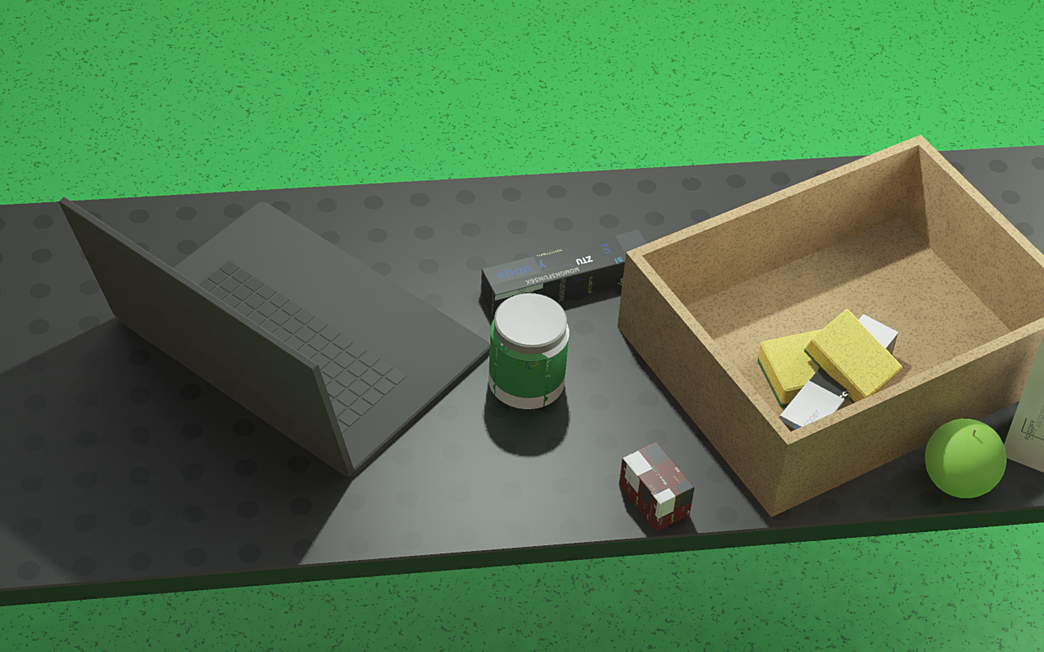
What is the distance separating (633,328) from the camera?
2.211 metres

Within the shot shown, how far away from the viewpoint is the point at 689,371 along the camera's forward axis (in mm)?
2125

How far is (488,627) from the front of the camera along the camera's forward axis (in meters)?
2.692

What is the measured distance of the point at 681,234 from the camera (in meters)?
2.180

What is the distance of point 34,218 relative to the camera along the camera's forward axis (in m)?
2.320

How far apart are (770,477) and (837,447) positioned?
7.5 centimetres

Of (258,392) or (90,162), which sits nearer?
(258,392)

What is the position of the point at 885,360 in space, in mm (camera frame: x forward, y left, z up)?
(2139, -387, -37)

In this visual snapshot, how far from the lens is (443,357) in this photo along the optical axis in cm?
219.0

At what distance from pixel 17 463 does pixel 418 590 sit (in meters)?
0.780

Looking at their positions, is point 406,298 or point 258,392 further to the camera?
point 406,298

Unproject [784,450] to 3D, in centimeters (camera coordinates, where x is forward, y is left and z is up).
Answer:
(200.1, -26.1, -12.4)

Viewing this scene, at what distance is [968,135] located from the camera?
3.392 metres

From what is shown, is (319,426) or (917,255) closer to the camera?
(319,426)

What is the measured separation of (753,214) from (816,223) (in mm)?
115

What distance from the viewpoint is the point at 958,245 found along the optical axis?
2.295 metres

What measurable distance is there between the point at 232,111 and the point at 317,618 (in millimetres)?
1023

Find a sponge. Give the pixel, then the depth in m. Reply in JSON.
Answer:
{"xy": [852, 356], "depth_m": 2.137}
